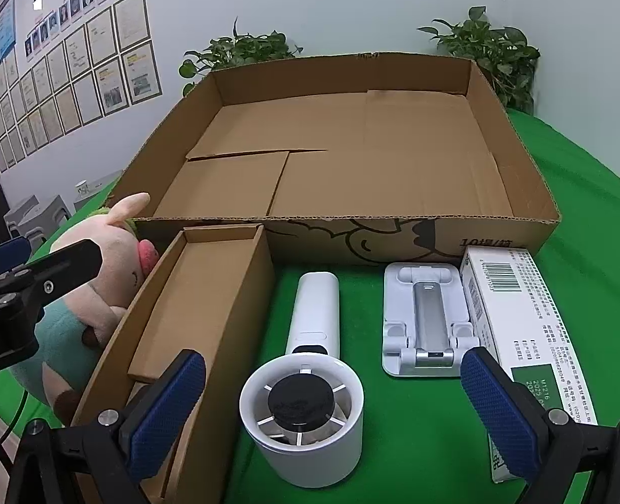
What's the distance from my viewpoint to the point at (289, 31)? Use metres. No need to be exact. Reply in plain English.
The point at (289, 31) appears at a camera distance of 1.21 metres.
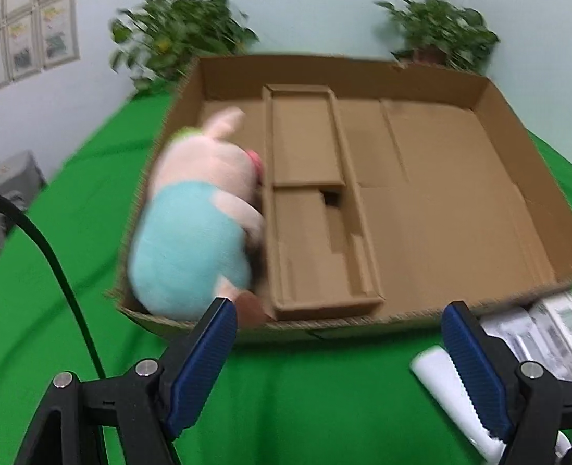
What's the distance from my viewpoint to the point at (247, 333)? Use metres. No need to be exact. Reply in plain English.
The point at (247, 333) appears at a camera distance of 0.22 metres.
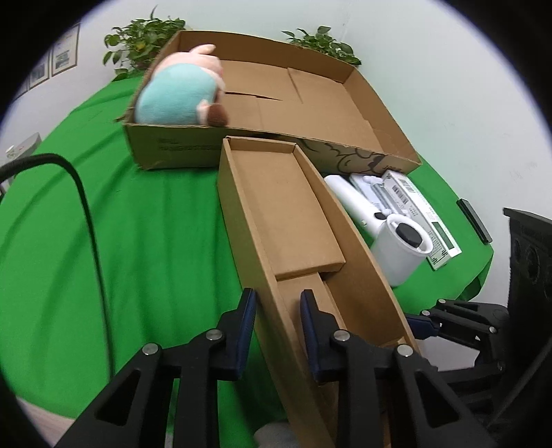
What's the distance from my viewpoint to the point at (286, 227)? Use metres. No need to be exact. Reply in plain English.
The point at (286, 227) appears at a camera distance of 0.16 metres.
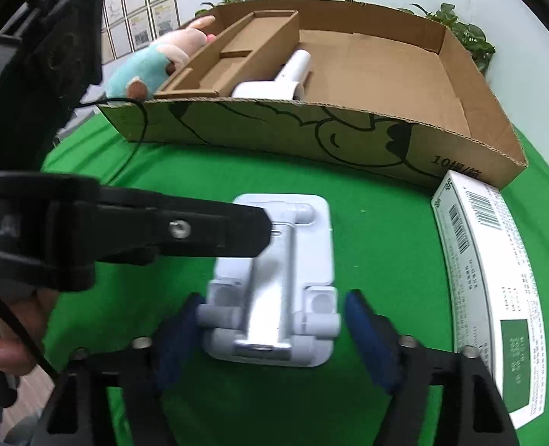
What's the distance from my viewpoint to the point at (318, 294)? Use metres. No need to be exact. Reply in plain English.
The point at (318, 294) appears at a camera distance of 0.12 metres.
